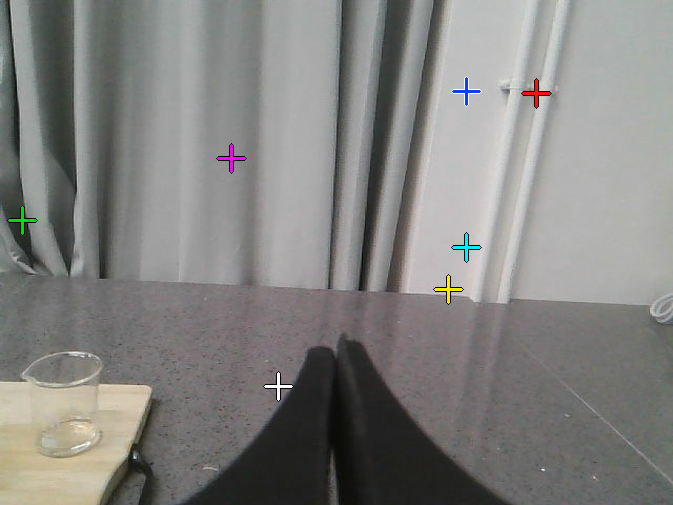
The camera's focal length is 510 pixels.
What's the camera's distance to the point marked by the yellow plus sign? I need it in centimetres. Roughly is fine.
87 centimetres.
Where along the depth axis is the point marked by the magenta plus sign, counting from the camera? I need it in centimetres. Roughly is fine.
76 centimetres.
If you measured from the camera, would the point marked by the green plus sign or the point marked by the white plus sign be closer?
The point marked by the white plus sign.
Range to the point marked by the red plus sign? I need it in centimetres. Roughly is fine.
79 centimetres.
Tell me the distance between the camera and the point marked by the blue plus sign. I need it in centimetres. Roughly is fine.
78 centimetres.
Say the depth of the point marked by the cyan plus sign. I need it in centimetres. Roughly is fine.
85 centimetres.
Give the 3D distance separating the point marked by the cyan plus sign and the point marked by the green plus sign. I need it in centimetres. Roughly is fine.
67 centimetres.
